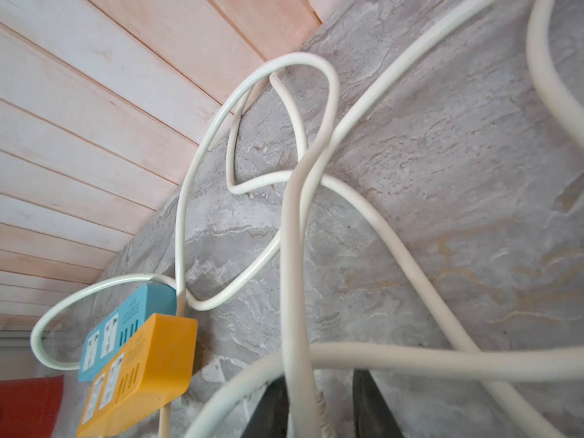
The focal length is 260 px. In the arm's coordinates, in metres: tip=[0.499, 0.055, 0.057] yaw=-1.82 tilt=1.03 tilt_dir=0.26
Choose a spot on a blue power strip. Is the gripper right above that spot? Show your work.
Blue power strip: pixel (153, 299)
Spot straight below the gripper: (325, 383)
Offset right in the image ≈ -0.202 m
Offset up in the image ≈ 0.047 m
Image right, in the arm's axes = (cos(yaw), sin(yaw)) = (cos(-1.82), sin(-1.82)) = (-0.247, -0.969)
Image up, in the arm's axes = (-sin(yaw), cos(yaw)) = (0.969, -0.247)
Move = offset right × image right + offset up × image up = -0.202 × (-0.247, -0.969) + 0.047 × (0.969, -0.247) = (0.095, 0.184) m
New position = tip + move = (0.499, 0.055) + (0.095, 0.184) = (0.594, 0.239) m
Distance to move = √(0.095² + 0.184²) = 0.207 m
Lined up (within 0.02 m)? 0.207 ≥ 0.02, so no
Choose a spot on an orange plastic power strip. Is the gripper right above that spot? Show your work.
Orange plastic power strip: pixel (146, 376)
Spot straight below the gripper: (325, 383)
Offset right in the image ≈ -0.145 m
Offset up in the image ≈ -0.006 m, ignoring height (the point only appears above the landing spot because of the viewpoint)
Image right, in the arm's axes = (cos(yaw), sin(yaw)) = (cos(-1.82), sin(-1.82)) = (-0.247, -0.969)
Image up, in the arm's axes = (-sin(yaw), cos(yaw)) = (0.969, -0.247)
Move = offset right × image right + offset up × image up = -0.145 × (-0.247, -0.969) + (-0.006) × (0.969, -0.247) = (0.030, 0.142) m
New position = tip + move = (0.499, 0.055) + (0.030, 0.142) = (0.529, 0.197) m
Distance to move = √(0.030² + 0.142²) = 0.145 m
Lined up (within 0.02 m)? 0.145 ≥ 0.02, so no
